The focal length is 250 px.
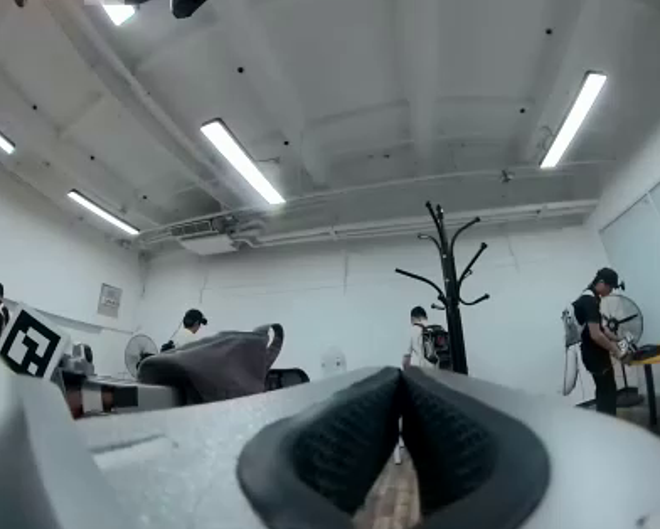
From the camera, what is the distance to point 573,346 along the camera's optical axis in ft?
4.875

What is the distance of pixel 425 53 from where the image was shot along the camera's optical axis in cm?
193.8

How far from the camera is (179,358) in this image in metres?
0.267

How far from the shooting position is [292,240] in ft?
12.636

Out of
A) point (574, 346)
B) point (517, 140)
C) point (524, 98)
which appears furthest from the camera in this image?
point (517, 140)

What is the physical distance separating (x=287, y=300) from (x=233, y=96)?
284.2 cm

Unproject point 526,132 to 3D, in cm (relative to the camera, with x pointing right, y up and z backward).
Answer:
(265.7, 187.3, -255.7)

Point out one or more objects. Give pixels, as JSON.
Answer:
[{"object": "coat rack", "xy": [443, 288]}]

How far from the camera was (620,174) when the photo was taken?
1728mm

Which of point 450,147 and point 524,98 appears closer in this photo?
point 524,98

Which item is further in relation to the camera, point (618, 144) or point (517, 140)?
point (517, 140)

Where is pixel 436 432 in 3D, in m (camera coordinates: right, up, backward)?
(0.036, -0.065, -0.082)

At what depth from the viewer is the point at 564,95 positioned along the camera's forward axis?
69.96 inches

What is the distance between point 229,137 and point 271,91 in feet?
3.117

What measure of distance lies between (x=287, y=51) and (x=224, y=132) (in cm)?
107.9

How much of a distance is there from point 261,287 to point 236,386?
4121 mm

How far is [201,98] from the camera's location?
2645mm

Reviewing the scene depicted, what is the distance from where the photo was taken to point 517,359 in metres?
2.582
